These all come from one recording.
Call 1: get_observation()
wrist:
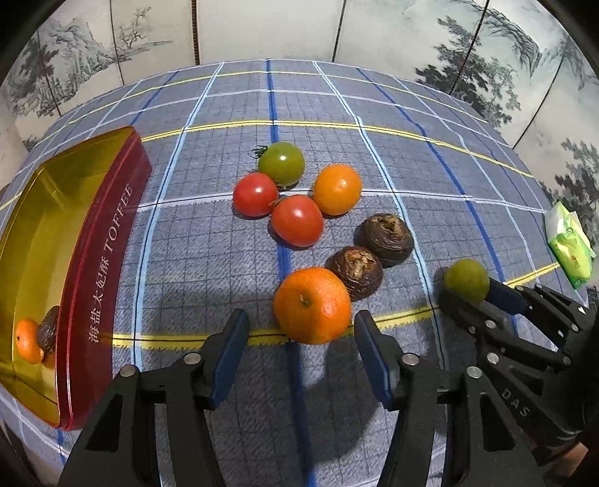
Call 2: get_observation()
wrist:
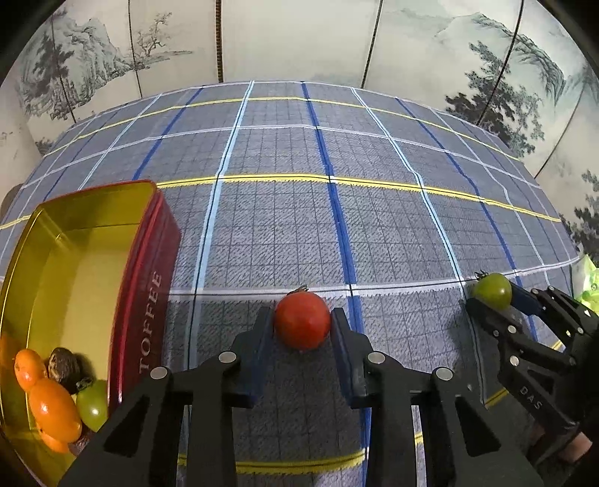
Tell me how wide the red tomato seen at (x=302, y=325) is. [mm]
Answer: 31 mm.
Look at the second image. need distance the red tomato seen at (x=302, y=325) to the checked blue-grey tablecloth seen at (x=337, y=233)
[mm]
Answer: 88 mm.
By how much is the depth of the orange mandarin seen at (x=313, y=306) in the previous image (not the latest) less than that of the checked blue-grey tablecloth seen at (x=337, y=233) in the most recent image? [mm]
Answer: 69 mm.
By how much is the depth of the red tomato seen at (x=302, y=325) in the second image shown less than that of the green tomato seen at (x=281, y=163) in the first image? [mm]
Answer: 47 mm.
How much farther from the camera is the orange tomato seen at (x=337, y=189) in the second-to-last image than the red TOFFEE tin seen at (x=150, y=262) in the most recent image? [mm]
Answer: 38 mm.
